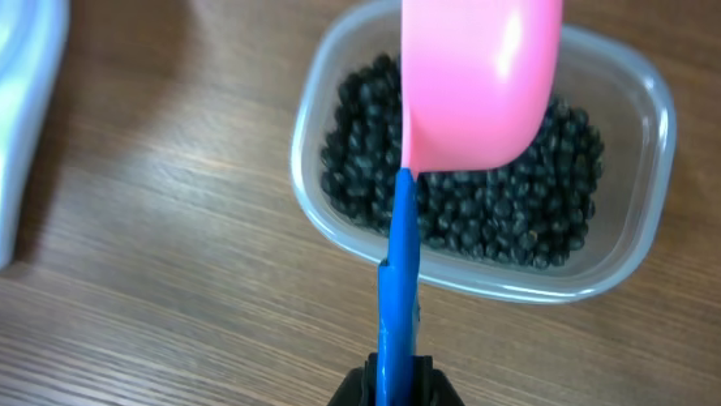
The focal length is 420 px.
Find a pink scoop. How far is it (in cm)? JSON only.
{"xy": [479, 43], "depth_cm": 10.0}
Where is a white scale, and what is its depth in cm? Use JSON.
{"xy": [25, 21], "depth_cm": 23.4}
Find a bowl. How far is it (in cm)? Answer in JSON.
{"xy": [609, 82], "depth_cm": 19.6}
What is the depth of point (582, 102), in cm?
21.5
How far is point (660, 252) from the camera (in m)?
0.249
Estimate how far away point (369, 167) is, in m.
0.198
